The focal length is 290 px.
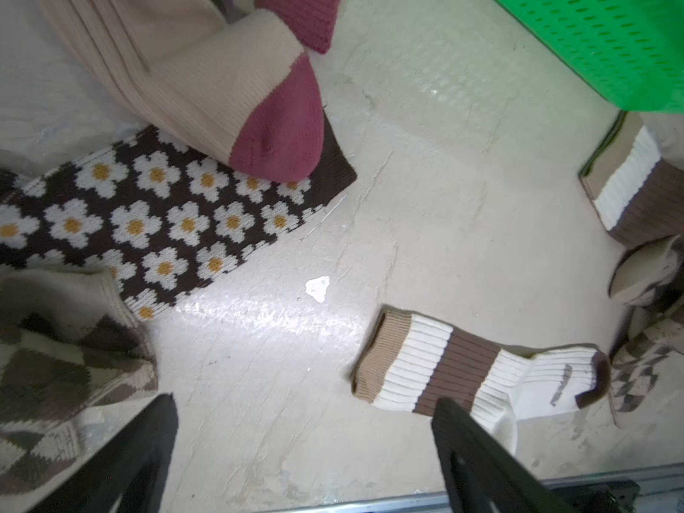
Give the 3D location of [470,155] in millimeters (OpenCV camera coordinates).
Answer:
(86, -65, 204)

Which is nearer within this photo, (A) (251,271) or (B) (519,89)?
(A) (251,271)

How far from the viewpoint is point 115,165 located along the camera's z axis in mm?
115

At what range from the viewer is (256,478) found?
0.208 meters

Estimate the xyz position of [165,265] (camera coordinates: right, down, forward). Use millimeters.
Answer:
(-87, 4, 133)

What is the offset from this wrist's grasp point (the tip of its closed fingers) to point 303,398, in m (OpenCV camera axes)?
(-0.019, 0.046, 0.109)

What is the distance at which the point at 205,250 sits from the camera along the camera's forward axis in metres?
0.140

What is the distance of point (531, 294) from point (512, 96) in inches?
6.08

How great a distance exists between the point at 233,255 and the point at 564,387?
36.0 cm

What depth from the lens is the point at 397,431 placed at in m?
0.250

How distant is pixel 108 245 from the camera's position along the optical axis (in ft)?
0.385

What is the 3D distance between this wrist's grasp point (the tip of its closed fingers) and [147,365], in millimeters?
99

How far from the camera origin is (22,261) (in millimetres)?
108

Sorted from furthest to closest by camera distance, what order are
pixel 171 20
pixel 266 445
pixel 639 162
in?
pixel 639 162
pixel 266 445
pixel 171 20

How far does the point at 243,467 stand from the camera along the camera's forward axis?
0.658 ft

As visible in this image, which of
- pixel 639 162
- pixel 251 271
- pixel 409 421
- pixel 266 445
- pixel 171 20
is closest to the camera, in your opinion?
pixel 171 20

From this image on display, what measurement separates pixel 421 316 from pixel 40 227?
22.5 cm

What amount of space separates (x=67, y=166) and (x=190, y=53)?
2.55 inches

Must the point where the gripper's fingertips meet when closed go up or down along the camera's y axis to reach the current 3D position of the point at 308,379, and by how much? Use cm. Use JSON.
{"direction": "down", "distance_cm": 3.2}

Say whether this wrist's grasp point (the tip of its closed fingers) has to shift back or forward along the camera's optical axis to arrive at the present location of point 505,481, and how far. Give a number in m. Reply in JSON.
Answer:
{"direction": "back", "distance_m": 0.029}

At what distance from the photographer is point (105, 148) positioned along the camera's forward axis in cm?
11.2

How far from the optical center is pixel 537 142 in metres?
0.224

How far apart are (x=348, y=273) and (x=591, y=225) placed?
9.08 inches

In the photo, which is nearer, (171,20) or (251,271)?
(171,20)

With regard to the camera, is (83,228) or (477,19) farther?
(477,19)

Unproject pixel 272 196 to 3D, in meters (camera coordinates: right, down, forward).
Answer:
(-0.038, -0.031, 0.153)

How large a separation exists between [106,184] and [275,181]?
0.074 meters
